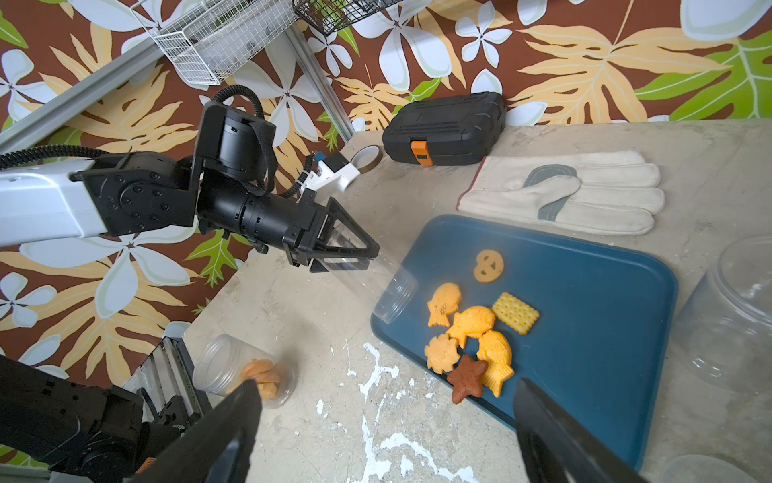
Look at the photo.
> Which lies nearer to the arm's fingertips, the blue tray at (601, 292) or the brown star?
The brown star
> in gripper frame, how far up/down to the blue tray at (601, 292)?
Down 3.7 inches
